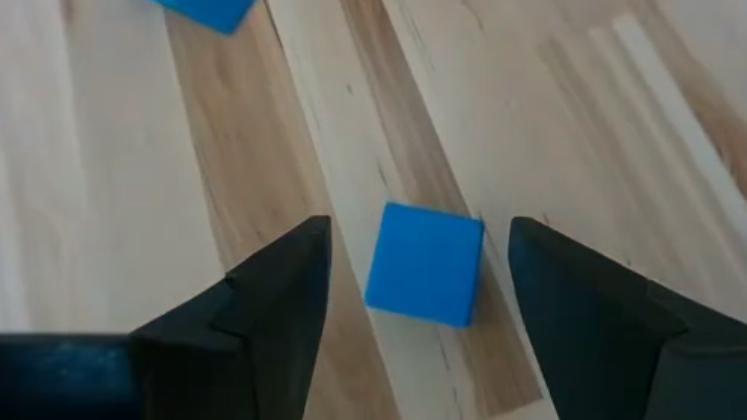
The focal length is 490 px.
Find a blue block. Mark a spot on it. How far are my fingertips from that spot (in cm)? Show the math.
Where the fingertips would meet: at (429, 241), depth ≈ 11.0 cm
Blue block: at (422, 280), depth ≈ 15.0 cm
Ahead = object depth - fingertip depth = 15.0 - 11.0 = 4.0 cm
Right of the fingertips ≈ 0.2 cm
Down from the fingertips ≈ 1.9 cm
Distance = √(ahead² + right² + down²) = √(4.0² + 0.2² + 1.9²) = 4.4 cm
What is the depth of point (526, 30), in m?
0.190
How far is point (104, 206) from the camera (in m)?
0.184
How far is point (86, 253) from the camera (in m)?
0.180
